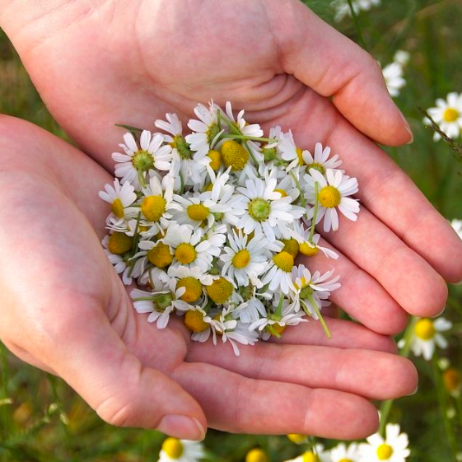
The width of the bunch of flower is 9.4 centimeters.
The bunch of flower sits 49.7 centimeters from the camera.
